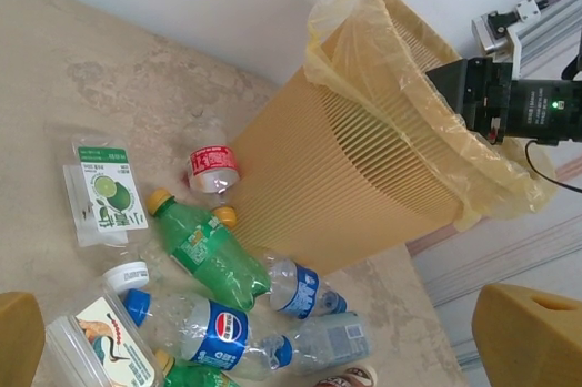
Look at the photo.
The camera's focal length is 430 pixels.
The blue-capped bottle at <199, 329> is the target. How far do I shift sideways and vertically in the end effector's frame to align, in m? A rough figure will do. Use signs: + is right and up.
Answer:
-0.05, -0.24
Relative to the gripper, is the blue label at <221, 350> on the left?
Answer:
Yes
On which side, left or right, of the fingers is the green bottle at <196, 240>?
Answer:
left
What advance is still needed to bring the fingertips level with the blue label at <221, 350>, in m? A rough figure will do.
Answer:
0.20
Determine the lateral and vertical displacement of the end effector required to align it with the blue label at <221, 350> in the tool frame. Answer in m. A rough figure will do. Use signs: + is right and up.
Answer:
-0.03, -0.26
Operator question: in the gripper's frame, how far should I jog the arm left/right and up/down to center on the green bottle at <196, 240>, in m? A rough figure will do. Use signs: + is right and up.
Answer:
-0.06, -0.21
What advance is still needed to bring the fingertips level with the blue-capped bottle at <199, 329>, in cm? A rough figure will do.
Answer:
20
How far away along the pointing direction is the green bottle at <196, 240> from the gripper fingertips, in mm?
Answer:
289
